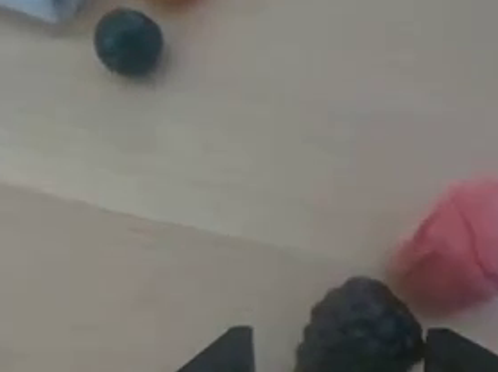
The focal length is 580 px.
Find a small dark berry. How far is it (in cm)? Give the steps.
Pixel: (129, 36)
Edges: (95, 42), (162, 42)
Apparent size = 162 - 95 = 67 px
Actual size ≈ 1.5 cm
Distance = focal length · actual size / apparent size = 580 · 1.5 / 67 = 13.0 cm
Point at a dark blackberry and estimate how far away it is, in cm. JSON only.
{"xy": [360, 347], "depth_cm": 11.3}
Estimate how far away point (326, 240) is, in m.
0.132
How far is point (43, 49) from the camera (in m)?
0.144
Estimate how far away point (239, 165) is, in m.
0.137
